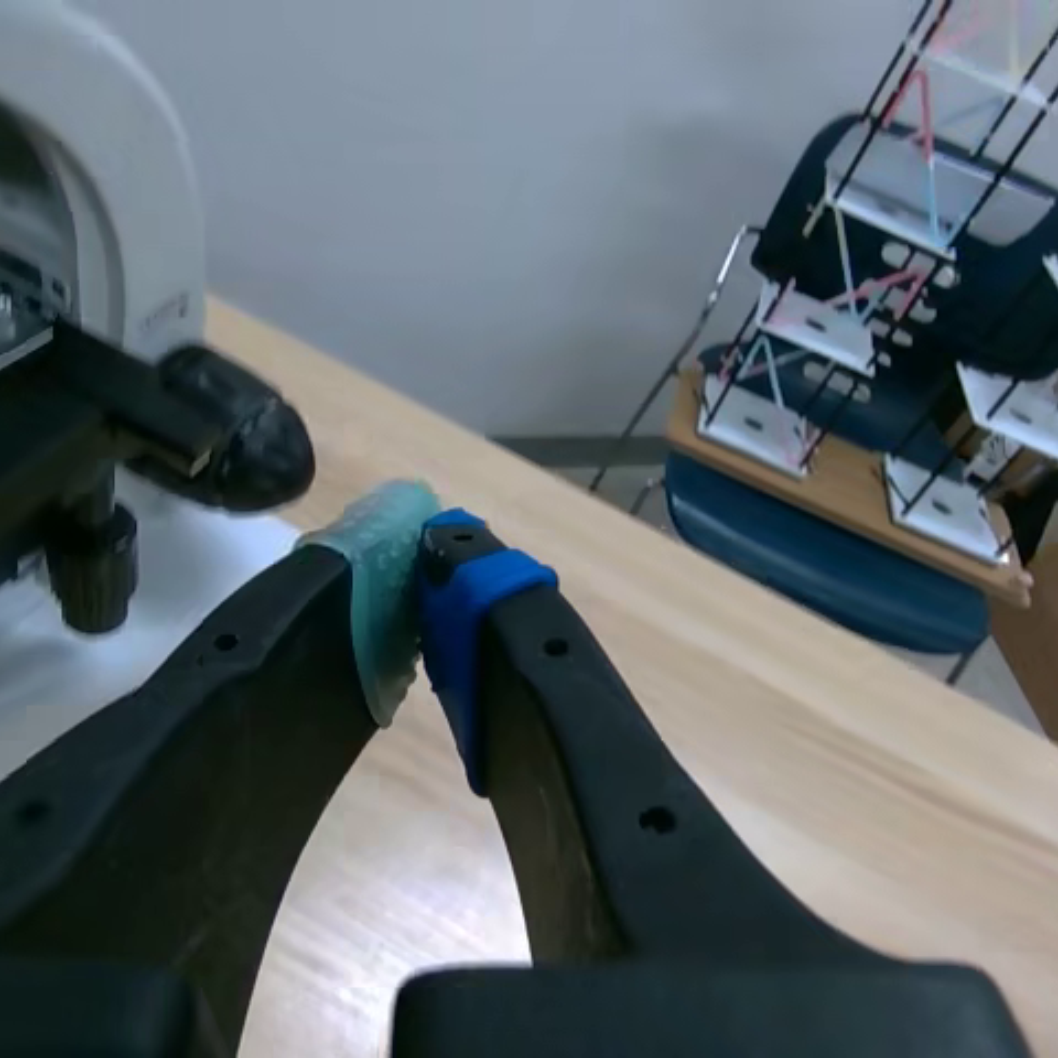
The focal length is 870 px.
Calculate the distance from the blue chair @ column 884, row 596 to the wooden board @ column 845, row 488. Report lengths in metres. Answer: 0.168
